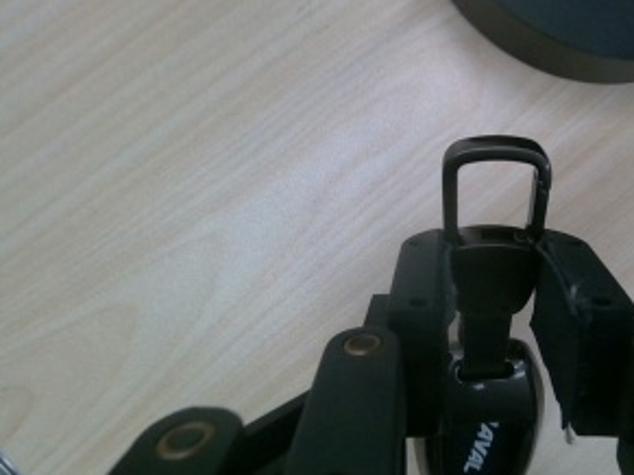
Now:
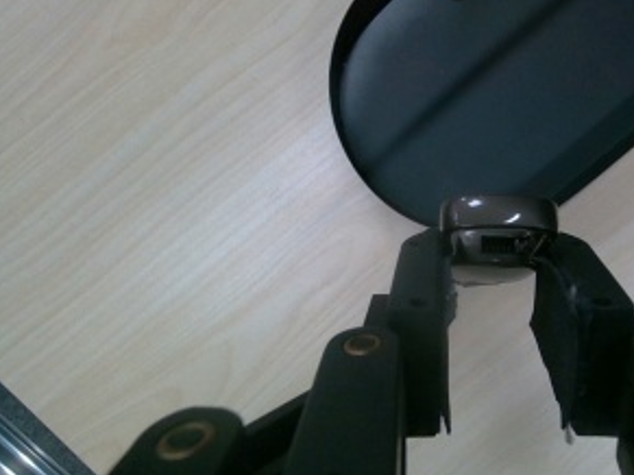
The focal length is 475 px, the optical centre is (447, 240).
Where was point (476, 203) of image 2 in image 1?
moved
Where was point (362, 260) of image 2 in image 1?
[432, 119]
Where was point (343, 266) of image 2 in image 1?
[402, 127]
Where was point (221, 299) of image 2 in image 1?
[211, 165]
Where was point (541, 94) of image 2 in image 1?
out of view
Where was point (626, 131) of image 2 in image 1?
out of view
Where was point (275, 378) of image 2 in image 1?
[285, 295]
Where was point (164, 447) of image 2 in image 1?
on the gripper
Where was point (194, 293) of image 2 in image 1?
[171, 152]
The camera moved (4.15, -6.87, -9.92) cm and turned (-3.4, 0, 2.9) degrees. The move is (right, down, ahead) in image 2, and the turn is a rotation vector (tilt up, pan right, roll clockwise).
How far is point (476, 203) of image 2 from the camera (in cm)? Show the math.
Same point in image 1: it moved, so can't triangulate
Depth by eye ≈ 10.3 cm
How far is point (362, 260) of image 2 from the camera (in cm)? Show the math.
Same point in image 1: (432, 119)
Lens distortion: small
Corrected for the turn = (432, 119) rotated by (3.4, 0, -2.9) degrees = (425, 89)
Shift in y = 89 - 260 = -171 px
Pixels from centre = 89 - 240 = -151 px
Depth = (focal length * move down - pixels from centre * move ahead) / shift = (475 * (-6.87) - (-151) * (-9.92)) / (-171) = (-3263.25 - 1497.92) / (-171) = -4761.17 / (-171) = 27.8 cm
